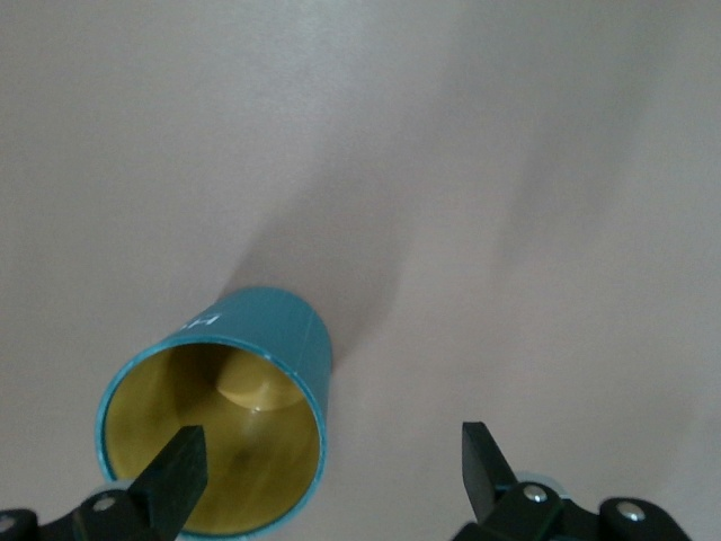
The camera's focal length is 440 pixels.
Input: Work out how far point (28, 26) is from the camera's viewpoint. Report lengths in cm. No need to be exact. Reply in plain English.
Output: Seen from the camera, point (28, 26) lies at a depth of 22 centimeters.
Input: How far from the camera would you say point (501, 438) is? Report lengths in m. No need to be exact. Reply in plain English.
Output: Point (501, 438) has a depth from the camera of 0.26 meters.
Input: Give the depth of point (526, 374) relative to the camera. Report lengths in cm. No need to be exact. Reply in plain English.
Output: The depth of point (526, 374) is 26 centimeters.
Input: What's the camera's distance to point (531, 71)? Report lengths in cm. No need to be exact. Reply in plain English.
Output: In camera coordinates, point (531, 71) has a depth of 23 centimeters.
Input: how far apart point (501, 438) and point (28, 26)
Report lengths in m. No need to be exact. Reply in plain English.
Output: The direct distance between point (501, 438) and point (28, 26) works out to 0.34 meters.
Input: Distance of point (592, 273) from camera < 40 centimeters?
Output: Yes.
